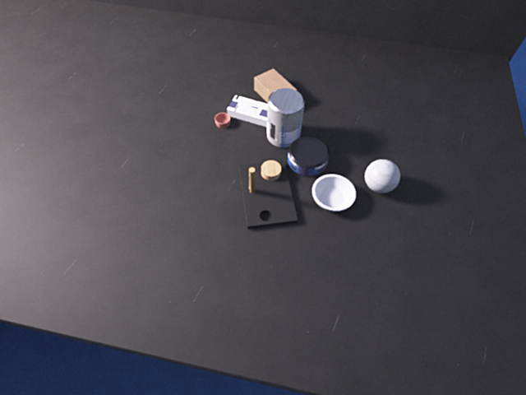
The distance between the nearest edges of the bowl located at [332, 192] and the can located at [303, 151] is 20 mm.
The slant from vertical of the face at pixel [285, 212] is 90°.
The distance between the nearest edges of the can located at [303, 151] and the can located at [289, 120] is 7 mm.
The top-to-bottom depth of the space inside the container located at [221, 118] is 14 mm.
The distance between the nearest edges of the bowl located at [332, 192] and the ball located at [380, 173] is 28 mm.
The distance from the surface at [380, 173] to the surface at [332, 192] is 101 mm.
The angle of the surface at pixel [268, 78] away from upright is 90°.
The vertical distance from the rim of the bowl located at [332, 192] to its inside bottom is 21 mm.
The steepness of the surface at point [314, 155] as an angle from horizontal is 0°.
